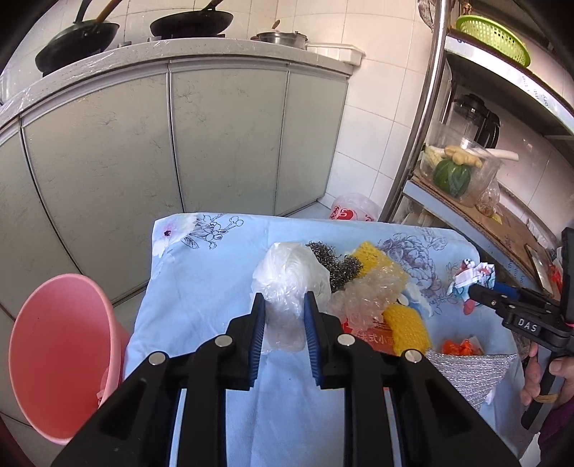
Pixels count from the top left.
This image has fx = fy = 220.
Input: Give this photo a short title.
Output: Grippers sorting kitchen clutter
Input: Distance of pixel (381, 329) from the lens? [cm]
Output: Approximately 18.2 cm
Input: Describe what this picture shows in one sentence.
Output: Black grippers reach over a kitchen table with a blue floral cloth, holding a crumpled white plastic bag near a pile of sponges, scourers and wrappers, with a pink bucket to the left.
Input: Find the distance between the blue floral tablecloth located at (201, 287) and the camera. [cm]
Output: Approximately 22.5 cm
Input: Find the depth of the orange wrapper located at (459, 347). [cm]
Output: Approximately 16.7 cm
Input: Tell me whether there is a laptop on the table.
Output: No, there isn't one.
